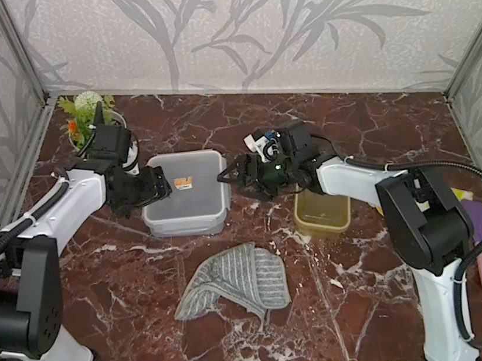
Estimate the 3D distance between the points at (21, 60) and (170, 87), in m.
0.400
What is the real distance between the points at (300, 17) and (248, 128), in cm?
31.5
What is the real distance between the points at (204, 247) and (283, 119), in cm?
42.4
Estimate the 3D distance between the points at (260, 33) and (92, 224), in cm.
62.8
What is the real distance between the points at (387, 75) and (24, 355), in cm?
110.9
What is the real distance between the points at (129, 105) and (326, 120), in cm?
54.6
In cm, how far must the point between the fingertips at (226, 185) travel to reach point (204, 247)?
14.3
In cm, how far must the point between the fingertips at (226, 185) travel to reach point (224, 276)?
20.5
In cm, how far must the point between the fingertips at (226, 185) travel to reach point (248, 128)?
23.9
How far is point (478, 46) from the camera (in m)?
1.117
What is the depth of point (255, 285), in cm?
82.5
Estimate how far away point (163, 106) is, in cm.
120.9
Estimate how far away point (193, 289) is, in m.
0.867
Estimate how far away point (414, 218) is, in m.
0.574
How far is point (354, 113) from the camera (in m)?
1.193
